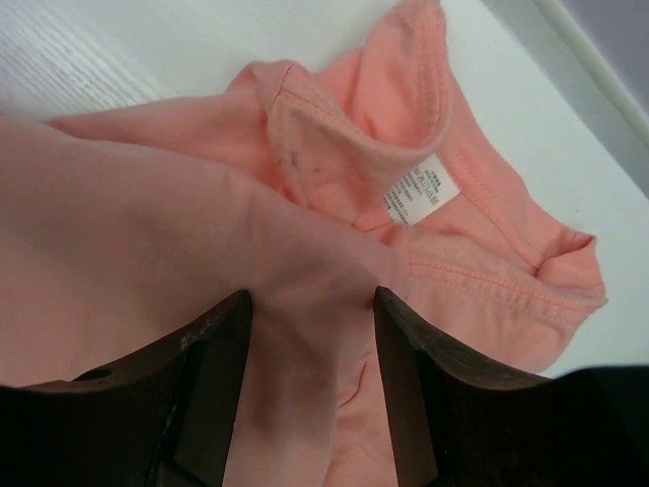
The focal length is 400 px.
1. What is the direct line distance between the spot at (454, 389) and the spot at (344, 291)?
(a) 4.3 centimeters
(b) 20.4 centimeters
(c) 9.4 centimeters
c
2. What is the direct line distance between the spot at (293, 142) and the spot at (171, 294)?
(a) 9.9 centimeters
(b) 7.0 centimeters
b
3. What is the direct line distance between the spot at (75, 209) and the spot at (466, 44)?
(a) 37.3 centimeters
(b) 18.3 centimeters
b
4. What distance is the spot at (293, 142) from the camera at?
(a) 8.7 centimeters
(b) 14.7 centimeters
b
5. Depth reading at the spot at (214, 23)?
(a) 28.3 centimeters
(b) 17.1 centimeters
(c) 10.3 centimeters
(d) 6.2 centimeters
b
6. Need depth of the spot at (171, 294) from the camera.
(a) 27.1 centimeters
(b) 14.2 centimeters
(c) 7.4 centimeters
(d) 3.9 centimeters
b
